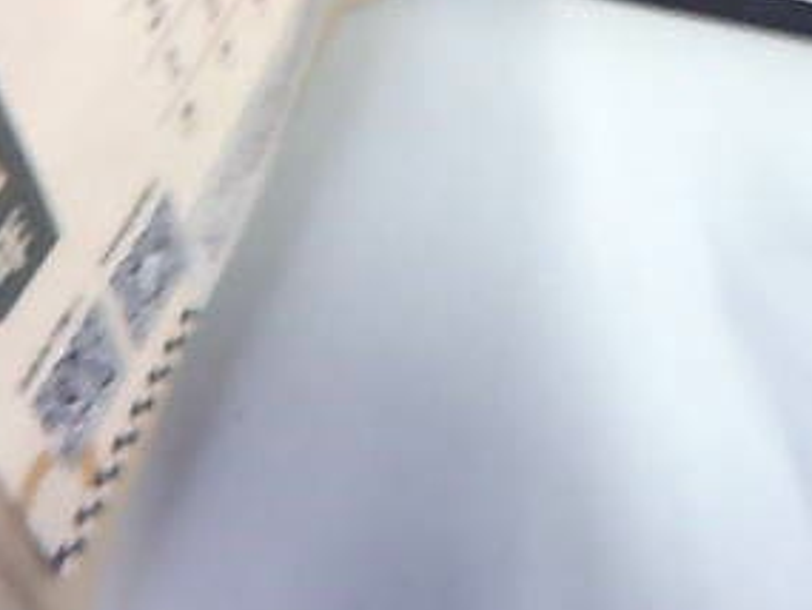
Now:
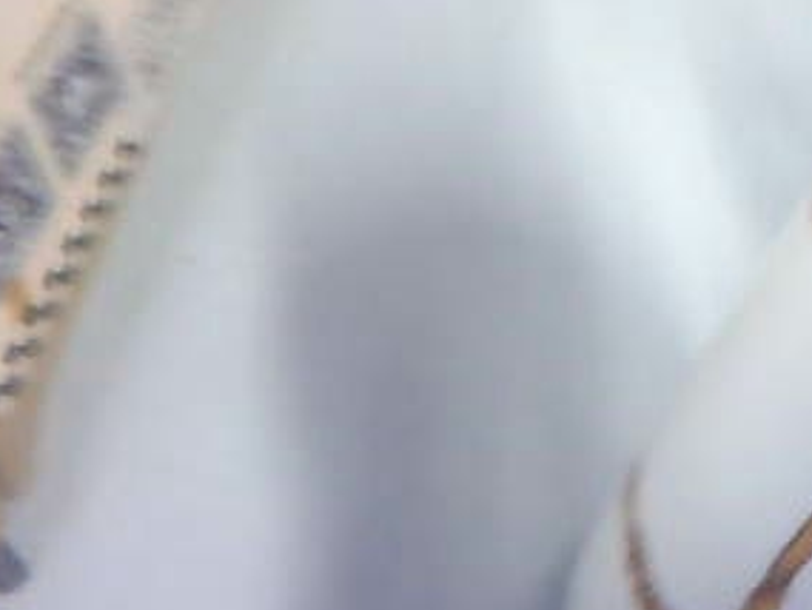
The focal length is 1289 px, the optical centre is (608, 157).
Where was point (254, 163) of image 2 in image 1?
[299, 320]
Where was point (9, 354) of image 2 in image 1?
[79, 517]
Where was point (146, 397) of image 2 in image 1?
[193, 552]
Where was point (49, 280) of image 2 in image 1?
[117, 444]
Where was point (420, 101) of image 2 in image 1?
[455, 257]
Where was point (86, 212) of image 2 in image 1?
[152, 378]
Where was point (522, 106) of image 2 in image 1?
[552, 262]
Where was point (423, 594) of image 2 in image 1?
out of view
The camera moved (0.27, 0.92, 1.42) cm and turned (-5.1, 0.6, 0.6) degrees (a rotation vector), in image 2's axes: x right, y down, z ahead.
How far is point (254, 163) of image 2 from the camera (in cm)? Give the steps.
Match in image 1: (299, 320)
Lens distortion: small
Corrected for the turn = (299, 320) rotated by (5.1, -0.6, -0.6) degrees = (288, 208)
Disparity in y = 208 - 163 = 45 px
Pixels from centre = 208 - 157 = 51 px
Depth = (focal length × move down - pixels from centre × move ahead) / disparity = (1289 × 0.92 - 51 × 1.42) / 45 = (1185.88 - 72.42) / 45 = 1113.46 / 45 = 24.7 cm
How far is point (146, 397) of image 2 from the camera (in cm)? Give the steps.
Match in image 1: (193, 552)
Lens distortion: small
Corrected for the turn = (193, 552) rotated by (5.1, -0.6, -0.6) degrees = (191, 435)
Disparity in x = 191 - 146 = 45 px
Pixels from centre = 191 - 608 = -417 px
Depth = (focal length × move right - pixels from centre × move ahead) / disparity = (1289 × 0.27 - (-417) × 1.42) / 45 = (348.03 - (-592.14)) / 45 = 940.17 / 45 = 20.9 cm
